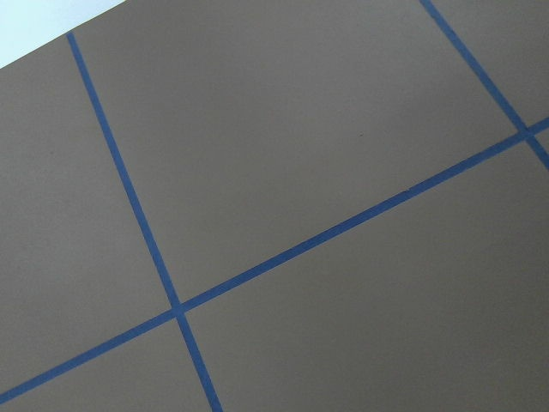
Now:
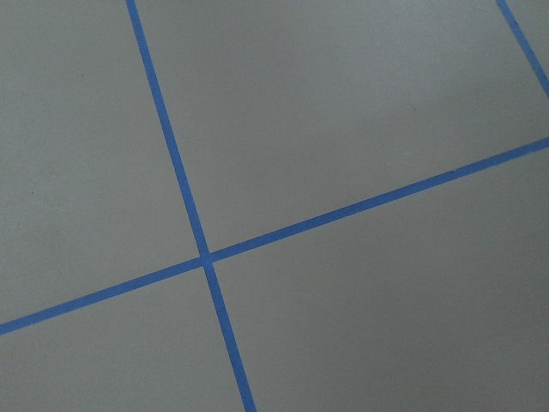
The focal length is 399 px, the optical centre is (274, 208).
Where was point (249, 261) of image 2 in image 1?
[218, 307]
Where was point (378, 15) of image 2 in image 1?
[316, 48]
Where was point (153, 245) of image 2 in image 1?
[128, 303]
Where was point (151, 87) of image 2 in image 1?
[112, 152]
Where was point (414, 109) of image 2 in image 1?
[361, 134]
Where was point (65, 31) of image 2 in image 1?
[32, 112]
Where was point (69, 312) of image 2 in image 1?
[59, 376]
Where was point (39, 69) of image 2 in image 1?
[12, 151]
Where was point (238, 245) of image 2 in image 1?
[206, 293]
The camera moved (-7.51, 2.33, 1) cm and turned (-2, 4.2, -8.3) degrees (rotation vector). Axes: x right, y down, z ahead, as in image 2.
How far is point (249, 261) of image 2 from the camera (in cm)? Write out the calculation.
In image 1: (218, 307)
Lens distortion: small
With the camera's turn undone = (218, 307) rotated by (2, -4.2, 8.3) degrees = (176, 282)
Disparity in x = 176 - 249 = -73 px
Pixels from centre = 176 - 274 = -98 px
Depth = (focal length · move right - pixels from centre · move ahead) / disparity = (399 · (-7.51) - (-98) · 1) / (-73) = (-2996.49 - (-98)) / (-73) = -2898.49 / (-73) = 39.7 cm
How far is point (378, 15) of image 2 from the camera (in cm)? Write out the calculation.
In image 1: (316, 48)
Lens distortion: small
With the camera's turn undone = (316, 48) rotated by (2, -4.2, 8.3) degrees = (311, 39)
Disparity in x = 311 - 378 = -67 px
Pixels from centre = 311 - 274 = 37 px
Depth = (focal length · move right - pixels from centre · move ahead) / disparity = (399 · (-7.51) - 37 · 1) / (-67) = (-2996.49 - 37) / (-67) = -3033.49 / (-67) = 45.3 cm
